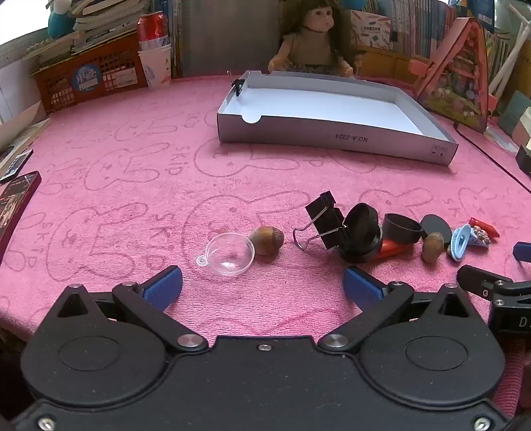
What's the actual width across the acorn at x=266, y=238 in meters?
0.02
